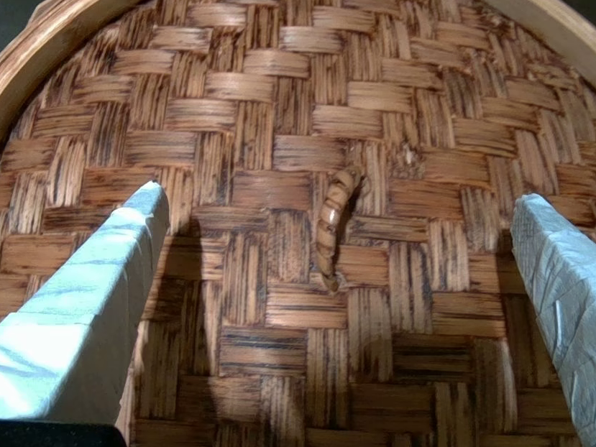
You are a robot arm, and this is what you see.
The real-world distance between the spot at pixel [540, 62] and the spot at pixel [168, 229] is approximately 15.5cm.
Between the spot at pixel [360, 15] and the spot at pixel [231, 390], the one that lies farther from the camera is the spot at pixel [360, 15].
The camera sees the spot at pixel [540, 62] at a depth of 18.1cm.
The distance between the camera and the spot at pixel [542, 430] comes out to 13.6cm.
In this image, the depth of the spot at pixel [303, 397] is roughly 13.6cm.
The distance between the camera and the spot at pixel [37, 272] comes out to 14.5cm.
